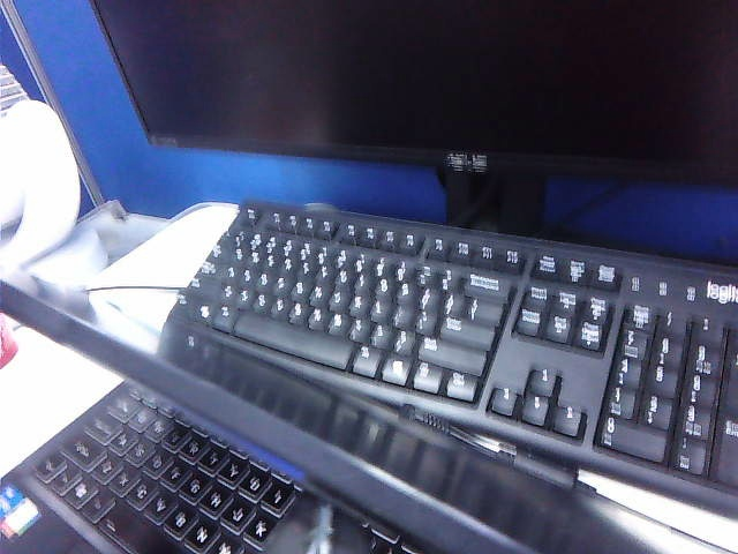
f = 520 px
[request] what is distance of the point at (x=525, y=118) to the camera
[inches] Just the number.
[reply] 12.2
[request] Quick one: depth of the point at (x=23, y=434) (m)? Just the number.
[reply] 0.371
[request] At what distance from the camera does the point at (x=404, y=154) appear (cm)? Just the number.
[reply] 36.4
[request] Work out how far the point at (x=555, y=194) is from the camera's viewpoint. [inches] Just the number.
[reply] 18.1
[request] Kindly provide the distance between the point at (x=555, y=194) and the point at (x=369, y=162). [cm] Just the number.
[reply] 18.0
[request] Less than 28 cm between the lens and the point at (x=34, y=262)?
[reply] no
